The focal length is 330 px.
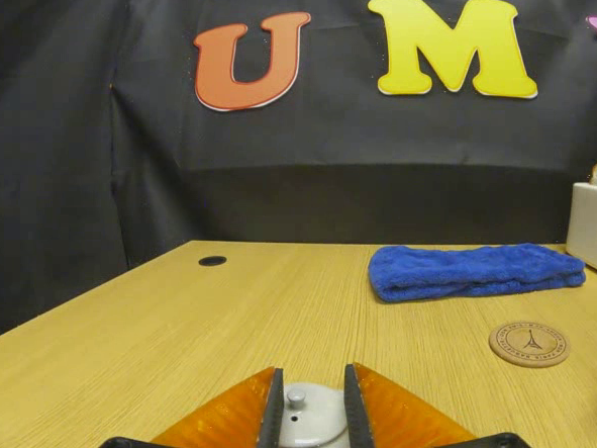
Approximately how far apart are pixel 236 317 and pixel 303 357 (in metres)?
0.119

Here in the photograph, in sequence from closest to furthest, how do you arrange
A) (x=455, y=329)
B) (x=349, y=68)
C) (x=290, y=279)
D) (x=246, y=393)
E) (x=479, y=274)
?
(x=246, y=393)
(x=455, y=329)
(x=479, y=274)
(x=290, y=279)
(x=349, y=68)

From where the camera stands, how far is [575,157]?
0.453 m

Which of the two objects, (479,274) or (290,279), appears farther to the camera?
(290,279)

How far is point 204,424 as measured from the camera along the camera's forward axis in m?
0.090

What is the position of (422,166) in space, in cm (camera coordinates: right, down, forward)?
(23.4, -12.6, 57.1)

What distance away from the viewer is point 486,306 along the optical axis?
326 mm

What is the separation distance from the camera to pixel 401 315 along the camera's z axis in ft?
1.107

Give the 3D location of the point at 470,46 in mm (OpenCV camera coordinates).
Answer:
(346, -421, 497)

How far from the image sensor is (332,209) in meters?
0.650

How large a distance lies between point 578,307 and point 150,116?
0.983 metres

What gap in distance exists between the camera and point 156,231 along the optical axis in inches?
32.19

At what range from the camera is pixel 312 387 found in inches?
5.13

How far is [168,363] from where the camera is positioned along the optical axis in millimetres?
256

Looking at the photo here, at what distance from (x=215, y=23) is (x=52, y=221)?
72.2 centimetres

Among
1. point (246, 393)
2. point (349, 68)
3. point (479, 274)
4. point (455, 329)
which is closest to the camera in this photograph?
point (246, 393)

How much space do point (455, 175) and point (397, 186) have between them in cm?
11.6

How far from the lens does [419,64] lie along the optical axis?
546 millimetres

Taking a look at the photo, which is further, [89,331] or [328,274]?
[328,274]

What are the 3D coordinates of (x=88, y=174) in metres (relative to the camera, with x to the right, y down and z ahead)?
(-0.566, -0.157, 0.728)

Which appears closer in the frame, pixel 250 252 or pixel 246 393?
pixel 246 393

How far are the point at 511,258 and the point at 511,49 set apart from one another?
49.4 centimetres

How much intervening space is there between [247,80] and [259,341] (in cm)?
64.3
